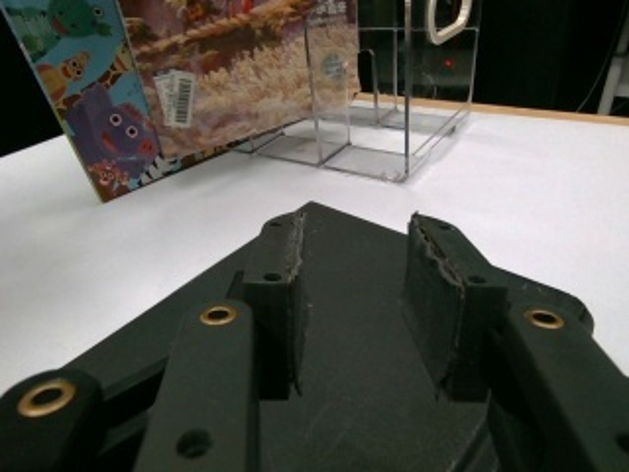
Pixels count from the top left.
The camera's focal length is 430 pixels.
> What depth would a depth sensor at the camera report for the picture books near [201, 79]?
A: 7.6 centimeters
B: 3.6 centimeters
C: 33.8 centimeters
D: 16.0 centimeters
C
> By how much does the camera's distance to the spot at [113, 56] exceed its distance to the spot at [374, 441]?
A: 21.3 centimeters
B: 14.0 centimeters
A
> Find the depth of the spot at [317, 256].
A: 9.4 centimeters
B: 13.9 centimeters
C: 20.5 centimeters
C
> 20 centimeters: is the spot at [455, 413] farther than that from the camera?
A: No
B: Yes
A
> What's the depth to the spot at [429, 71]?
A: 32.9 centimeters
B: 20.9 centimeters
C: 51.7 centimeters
A
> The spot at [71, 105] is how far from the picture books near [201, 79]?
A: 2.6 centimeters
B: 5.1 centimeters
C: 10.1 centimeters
C
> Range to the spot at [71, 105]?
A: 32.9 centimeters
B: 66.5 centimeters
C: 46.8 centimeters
A
